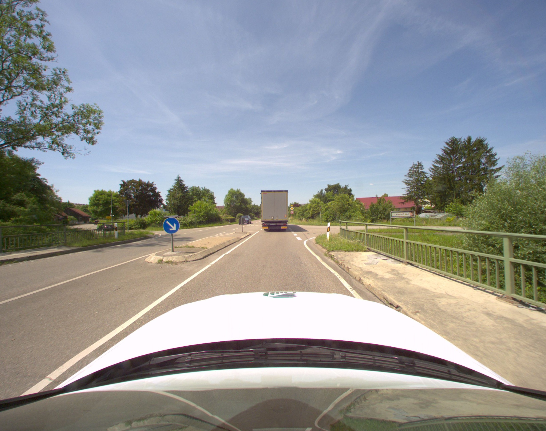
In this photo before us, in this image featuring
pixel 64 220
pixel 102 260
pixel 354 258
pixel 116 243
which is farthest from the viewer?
pixel 64 220

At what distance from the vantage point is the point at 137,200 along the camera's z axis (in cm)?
5749

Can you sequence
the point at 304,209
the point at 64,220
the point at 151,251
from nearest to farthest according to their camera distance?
the point at 151,251 < the point at 64,220 < the point at 304,209

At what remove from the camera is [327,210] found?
128 ft

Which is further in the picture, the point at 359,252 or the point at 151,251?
the point at 151,251

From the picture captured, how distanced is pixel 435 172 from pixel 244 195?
58.7 meters

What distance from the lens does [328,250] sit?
769cm

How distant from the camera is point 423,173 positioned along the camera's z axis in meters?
78.9

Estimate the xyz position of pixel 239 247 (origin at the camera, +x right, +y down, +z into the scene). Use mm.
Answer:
(-1773, 1580, 9799)

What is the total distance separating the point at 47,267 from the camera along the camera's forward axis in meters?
6.24

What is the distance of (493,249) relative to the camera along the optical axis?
21.9ft

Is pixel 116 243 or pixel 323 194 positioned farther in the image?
pixel 323 194

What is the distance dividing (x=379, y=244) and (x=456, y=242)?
4.29 meters

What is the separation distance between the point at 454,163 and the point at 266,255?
72.8 meters

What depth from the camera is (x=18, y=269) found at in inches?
234

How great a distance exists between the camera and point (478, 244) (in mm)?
7129

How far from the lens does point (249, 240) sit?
42.0ft

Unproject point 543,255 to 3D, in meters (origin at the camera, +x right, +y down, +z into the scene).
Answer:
(7.51, 1.16, 5.76)

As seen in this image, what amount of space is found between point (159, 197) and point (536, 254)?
216 ft

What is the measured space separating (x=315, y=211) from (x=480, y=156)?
2053 inches

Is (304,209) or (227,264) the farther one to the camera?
(304,209)

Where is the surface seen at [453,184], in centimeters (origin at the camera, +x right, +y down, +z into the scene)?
(4977, -830, 5761)

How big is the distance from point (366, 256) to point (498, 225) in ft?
14.3
